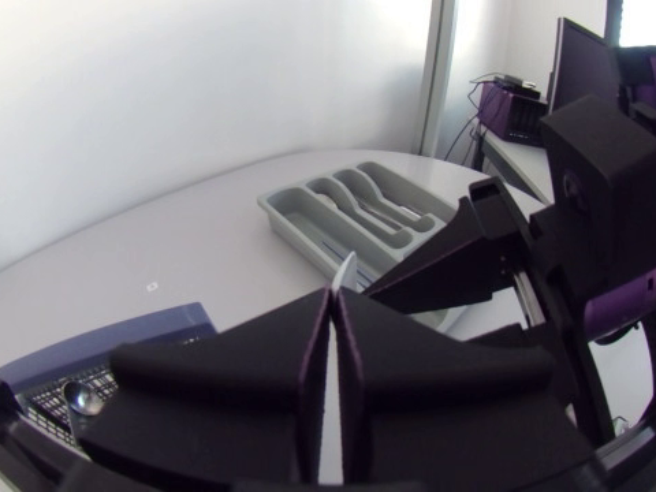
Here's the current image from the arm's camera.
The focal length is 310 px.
As for point 371,99 and point 500,25, the farther away is point 500,25.
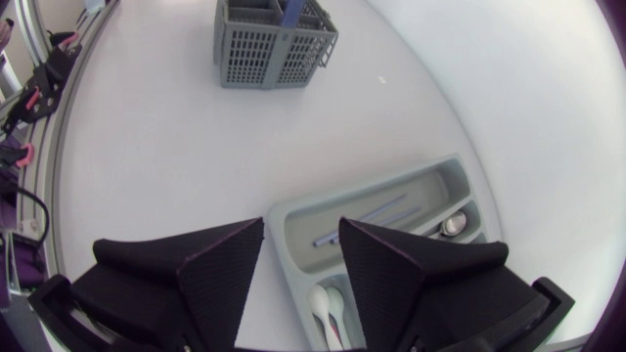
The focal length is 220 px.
As for point 323,84 and the basket at 275,40, the farther away is point 323,84.
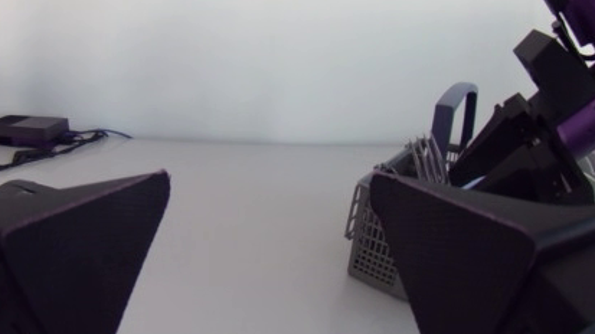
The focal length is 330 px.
As for point 229,30 and point 108,233, the farther away is point 229,30.
